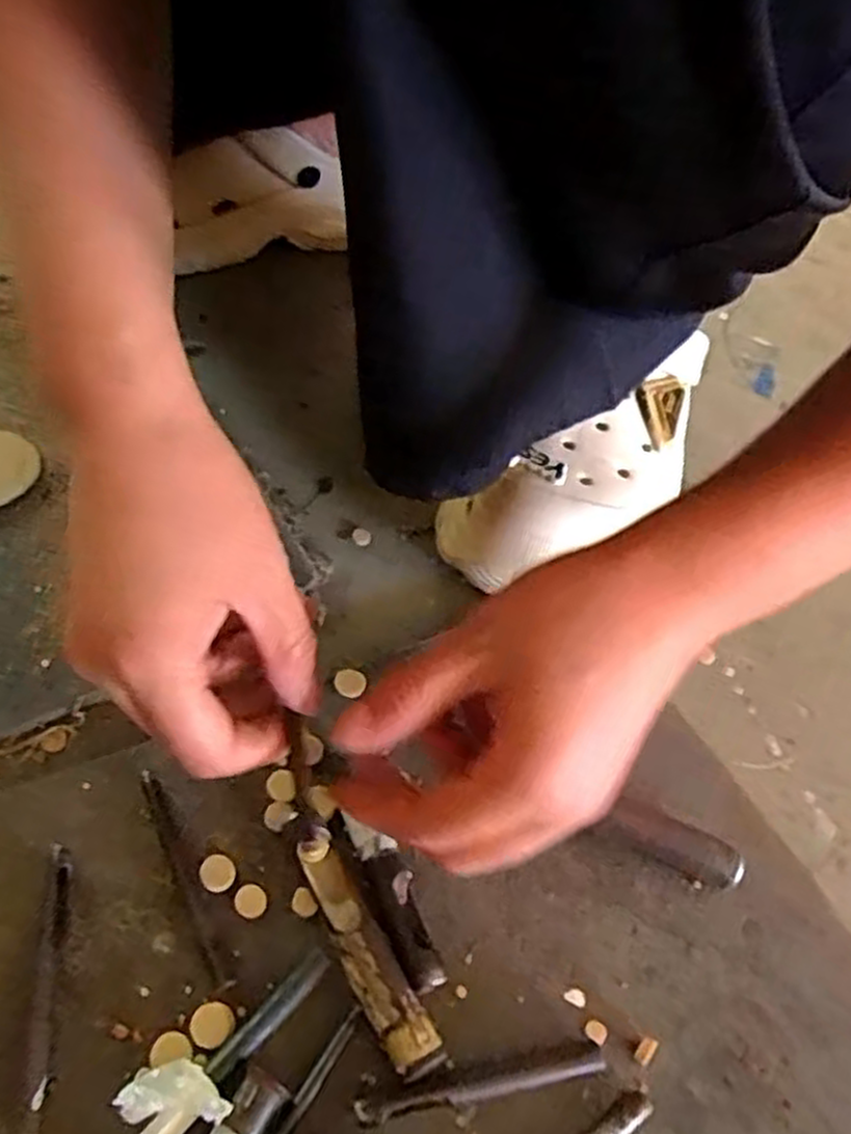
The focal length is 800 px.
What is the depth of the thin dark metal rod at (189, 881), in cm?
30.0
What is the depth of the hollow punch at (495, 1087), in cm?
26.6
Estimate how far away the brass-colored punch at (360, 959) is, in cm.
28.6
